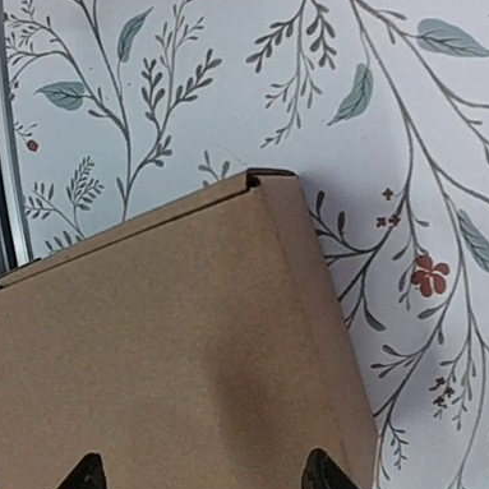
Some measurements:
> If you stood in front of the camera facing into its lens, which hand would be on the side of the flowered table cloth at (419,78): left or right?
left
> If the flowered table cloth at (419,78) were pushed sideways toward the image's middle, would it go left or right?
left
